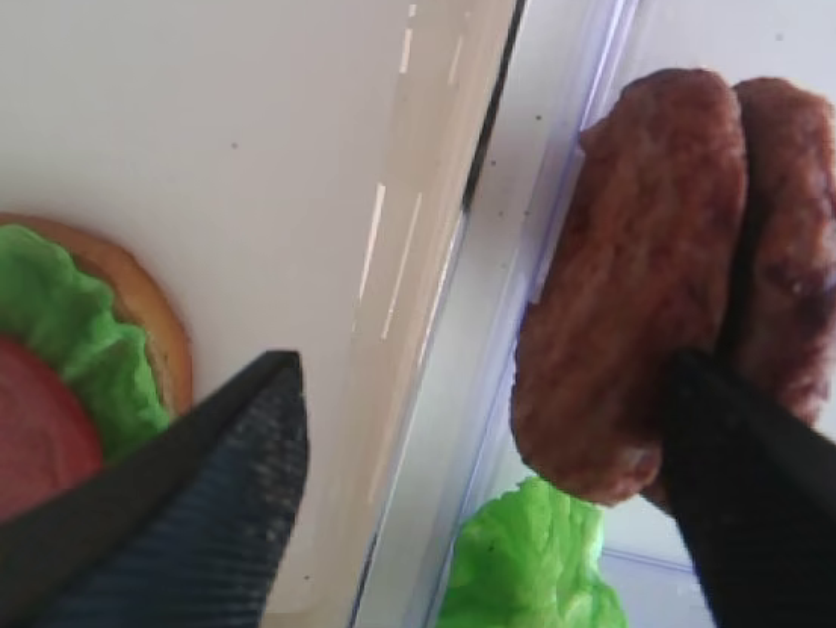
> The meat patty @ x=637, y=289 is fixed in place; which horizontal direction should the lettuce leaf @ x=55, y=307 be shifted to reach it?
right
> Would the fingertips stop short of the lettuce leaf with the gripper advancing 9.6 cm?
no
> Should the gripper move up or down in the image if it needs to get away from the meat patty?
down
